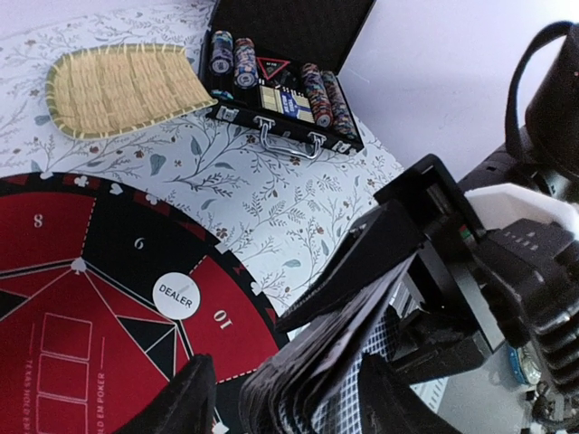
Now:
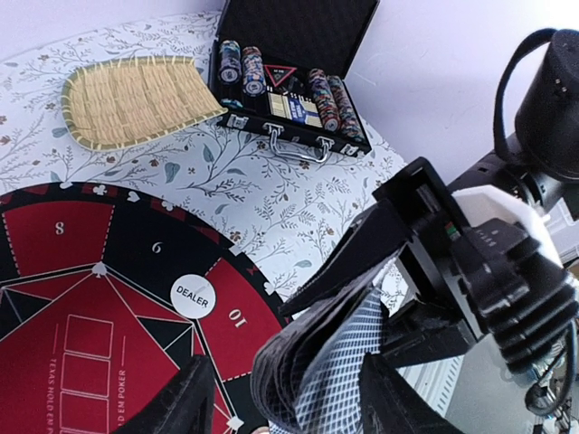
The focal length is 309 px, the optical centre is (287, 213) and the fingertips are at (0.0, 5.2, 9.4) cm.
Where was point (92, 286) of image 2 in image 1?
[71, 283]
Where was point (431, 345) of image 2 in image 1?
[445, 360]
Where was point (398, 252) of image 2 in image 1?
[410, 260]
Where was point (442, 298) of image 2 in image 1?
[454, 308]
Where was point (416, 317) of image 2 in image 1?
[423, 329]
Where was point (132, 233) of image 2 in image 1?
[114, 228]
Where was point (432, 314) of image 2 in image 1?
[442, 325]
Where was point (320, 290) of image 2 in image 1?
[322, 304]
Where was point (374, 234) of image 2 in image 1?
[381, 240]
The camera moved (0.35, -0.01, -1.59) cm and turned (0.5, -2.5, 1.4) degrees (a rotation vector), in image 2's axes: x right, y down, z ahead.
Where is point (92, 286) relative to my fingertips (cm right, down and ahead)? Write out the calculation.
Same point in image 1: (71, 283)
Lens distortion: too large to triangulate
Estimated depth: about 25.5 cm
Right of the camera: about -19.0 cm
Down from the camera: about 7.1 cm
From the fingertips = (right, down, depth) - fingertips = (-19.0, 7.1, 25.5) - (0.0, 5.2, 9.4) = (-19.0, 1.9, 16.1) cm
Would the fingertips close on that exact spot? no
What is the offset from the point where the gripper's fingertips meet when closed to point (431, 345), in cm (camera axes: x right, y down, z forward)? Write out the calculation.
Same point in image 1: (445, 360)
Lens distortion: too large to triangulate
Estimated depth: about 12.7 cm
Right of the camera: about 6.9 cm
Down from the camera: about 6.3 cm
From the fingertips = (right, down, depth) - fingertips = (6.9, 6.3, 12.7) - (0.0, 5.2, 9.4) = (6.9, 1.1, 3.3) cm
Would the fingertips close on that exact spot? no
